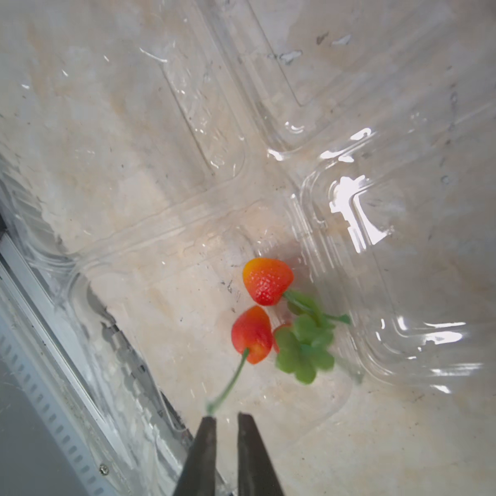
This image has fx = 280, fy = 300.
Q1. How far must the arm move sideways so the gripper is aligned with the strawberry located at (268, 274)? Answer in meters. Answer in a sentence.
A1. The lateral move that lines the hand up with the strawberry located at (268, 274) is 0.017 meters to the right.

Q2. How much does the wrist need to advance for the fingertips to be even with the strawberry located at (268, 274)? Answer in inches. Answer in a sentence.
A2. The remaining forward travel before the fingers are even with the strawberry located at (268, 274) is 2.0 inches.

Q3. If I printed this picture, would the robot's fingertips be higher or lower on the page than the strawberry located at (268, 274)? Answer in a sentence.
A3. The robot's fingertips are lower in the picture.

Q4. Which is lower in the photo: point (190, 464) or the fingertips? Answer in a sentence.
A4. Point (190, 464) is lower in the photo.

